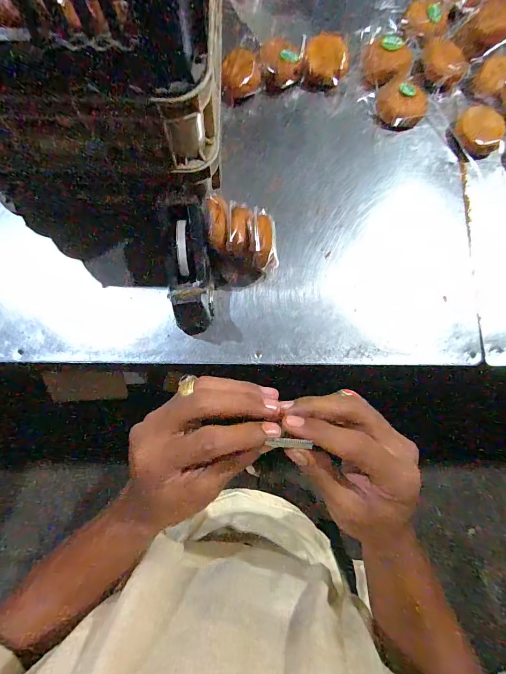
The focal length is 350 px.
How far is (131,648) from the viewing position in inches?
8.71

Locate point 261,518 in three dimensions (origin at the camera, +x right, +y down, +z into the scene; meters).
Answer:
(0.012, 0.266, 0.505)

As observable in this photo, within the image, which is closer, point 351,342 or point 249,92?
point 351,342

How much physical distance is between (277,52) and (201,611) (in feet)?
2.95

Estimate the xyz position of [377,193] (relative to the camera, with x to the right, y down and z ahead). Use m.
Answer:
(0.243, -0.281, 0.676)

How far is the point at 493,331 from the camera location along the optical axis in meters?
0.66

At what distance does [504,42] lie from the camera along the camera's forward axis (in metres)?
0.70

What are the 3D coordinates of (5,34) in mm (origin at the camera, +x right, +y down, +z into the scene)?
(-241, -295, 336)

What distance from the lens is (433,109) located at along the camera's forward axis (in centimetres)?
71.0

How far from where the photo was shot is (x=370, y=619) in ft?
1.20

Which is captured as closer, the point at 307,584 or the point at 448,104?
the point at 307,584

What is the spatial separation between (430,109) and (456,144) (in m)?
0.09

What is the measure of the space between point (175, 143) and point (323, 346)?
0.40m

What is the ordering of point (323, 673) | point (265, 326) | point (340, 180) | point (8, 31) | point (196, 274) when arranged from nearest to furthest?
1. point (323, 673)
2. point (8, 31)
3. point (196, 274)
4. point (265, 326)
5. point (340, 180)

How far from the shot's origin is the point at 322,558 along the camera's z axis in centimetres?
47.2

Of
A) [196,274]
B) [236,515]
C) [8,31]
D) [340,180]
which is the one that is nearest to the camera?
[8,31]

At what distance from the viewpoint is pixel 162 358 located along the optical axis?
616mm

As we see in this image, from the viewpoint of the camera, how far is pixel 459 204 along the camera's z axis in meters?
0.71

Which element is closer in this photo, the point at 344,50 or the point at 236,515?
the point at 236,515

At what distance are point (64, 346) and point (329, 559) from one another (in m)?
0.54

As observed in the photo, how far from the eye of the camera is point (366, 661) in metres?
0.26

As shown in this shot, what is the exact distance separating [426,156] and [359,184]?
159 millimetres

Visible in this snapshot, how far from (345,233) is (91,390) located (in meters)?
0.56
